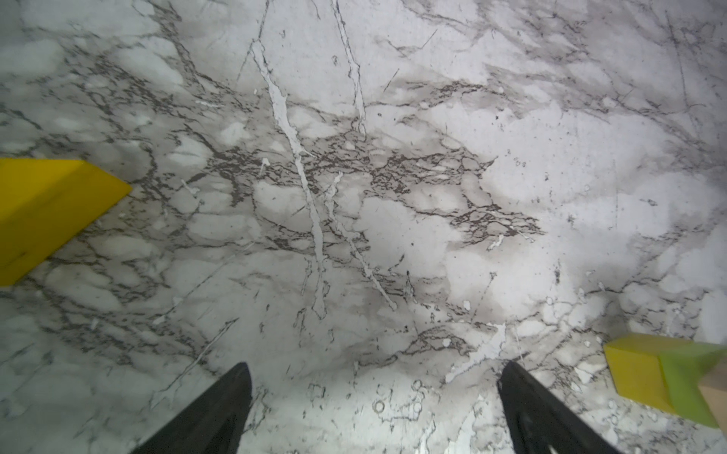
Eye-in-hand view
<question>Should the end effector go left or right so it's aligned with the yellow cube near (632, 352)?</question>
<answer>Pretty sure it's right.</answer>
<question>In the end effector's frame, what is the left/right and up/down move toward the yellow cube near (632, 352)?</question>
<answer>It's 15.4 cm right and 3.8 cm down in the gripper's frame.</answer>
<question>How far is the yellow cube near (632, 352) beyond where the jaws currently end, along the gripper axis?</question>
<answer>Around 4.1 cm to go.</answer>
